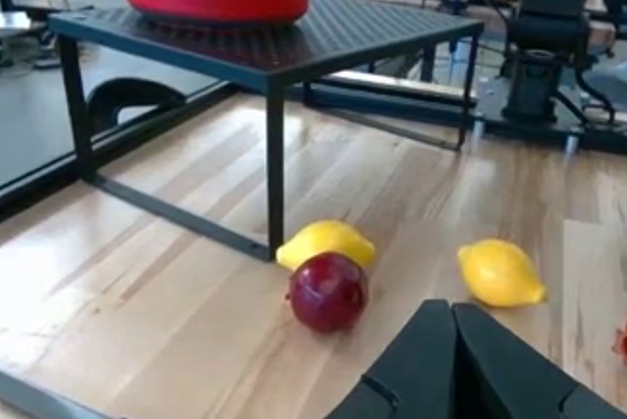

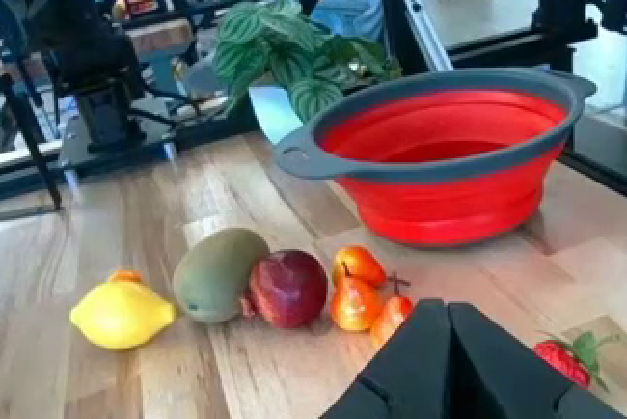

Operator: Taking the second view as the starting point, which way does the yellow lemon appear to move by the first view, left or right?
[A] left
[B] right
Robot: B
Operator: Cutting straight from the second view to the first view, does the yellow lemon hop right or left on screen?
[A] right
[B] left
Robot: A
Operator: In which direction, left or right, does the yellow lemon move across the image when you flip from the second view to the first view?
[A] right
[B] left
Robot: A
